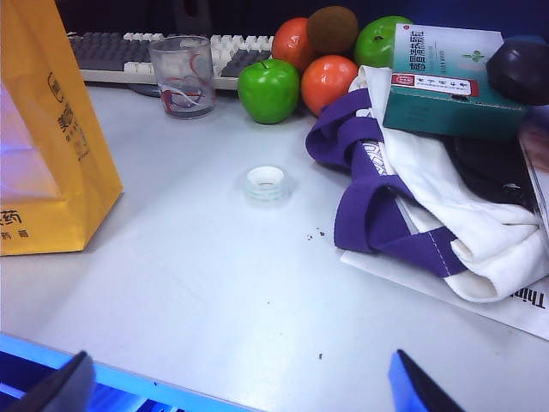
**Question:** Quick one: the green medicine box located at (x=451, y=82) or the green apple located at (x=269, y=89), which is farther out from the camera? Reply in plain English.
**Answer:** The green apple sits farther back.

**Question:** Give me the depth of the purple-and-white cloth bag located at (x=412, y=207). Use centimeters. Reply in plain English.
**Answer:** Maybe 28.6 centimetres.

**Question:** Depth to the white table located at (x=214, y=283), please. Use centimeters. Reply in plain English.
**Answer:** Looks like 28.9 centimetres.

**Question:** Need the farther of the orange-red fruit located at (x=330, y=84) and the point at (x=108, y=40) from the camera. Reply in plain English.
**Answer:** Looks like the point at (x=108, y=40).

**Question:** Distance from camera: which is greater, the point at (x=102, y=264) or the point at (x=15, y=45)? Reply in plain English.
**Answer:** Farther: the point at (x=102, y=264)

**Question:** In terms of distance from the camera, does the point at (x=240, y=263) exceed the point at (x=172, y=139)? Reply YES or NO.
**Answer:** NO

